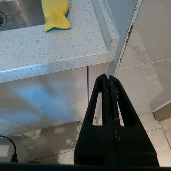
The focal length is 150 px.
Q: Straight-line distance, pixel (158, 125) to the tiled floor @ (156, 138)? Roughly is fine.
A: roughly 3 inches
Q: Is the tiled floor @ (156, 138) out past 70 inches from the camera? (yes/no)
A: no
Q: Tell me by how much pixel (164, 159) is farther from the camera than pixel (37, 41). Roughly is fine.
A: roughly 22 inches
